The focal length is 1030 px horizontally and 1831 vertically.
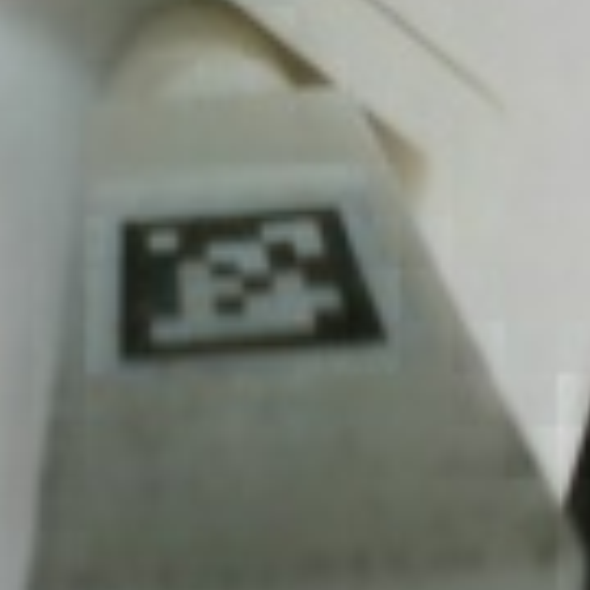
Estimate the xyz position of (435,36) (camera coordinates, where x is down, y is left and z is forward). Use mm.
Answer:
(-17, -16, 119)

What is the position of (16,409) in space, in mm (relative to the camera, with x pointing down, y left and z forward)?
(9, 40, 145)

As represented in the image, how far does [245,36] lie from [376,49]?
1.5 centimetres

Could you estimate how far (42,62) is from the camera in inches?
5.44

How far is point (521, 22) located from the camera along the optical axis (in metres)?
0.120

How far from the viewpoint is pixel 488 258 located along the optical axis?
0.124 metres

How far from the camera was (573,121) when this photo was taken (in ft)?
0.404

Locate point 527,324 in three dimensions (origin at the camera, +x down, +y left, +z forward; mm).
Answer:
(2, -27, 126)

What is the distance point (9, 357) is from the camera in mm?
144

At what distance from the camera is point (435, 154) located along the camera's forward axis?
121mm

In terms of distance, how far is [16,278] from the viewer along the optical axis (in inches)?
5.60

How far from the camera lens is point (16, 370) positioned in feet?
0.474

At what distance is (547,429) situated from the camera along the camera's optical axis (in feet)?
0.421
